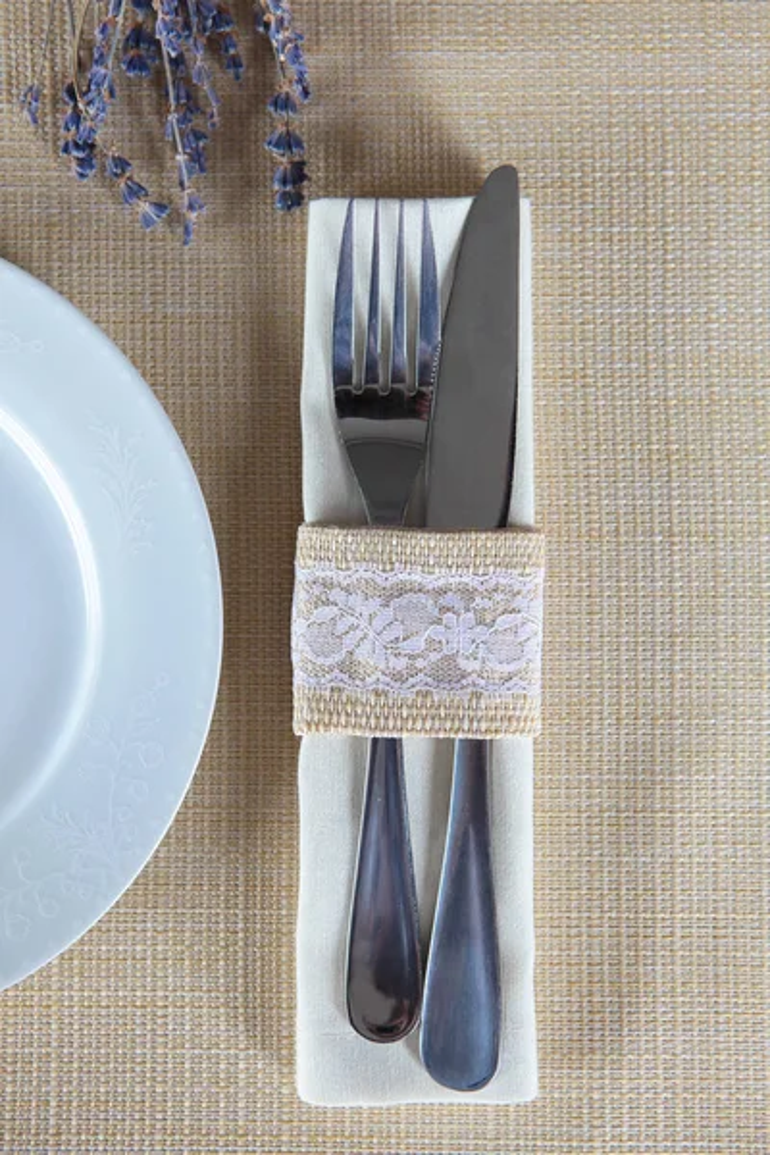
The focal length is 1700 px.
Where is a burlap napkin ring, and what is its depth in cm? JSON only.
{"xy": [418, 632], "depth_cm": 39.7}
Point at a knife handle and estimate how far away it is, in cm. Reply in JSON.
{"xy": [464, 940], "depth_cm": 40.3}
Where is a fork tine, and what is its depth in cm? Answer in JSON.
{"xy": [343, 310], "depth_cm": 41.1}
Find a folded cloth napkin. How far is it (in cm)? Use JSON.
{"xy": [428, 761], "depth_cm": 41.6}
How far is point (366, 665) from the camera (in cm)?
39.7
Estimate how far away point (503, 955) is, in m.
0.412
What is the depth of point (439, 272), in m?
0.415
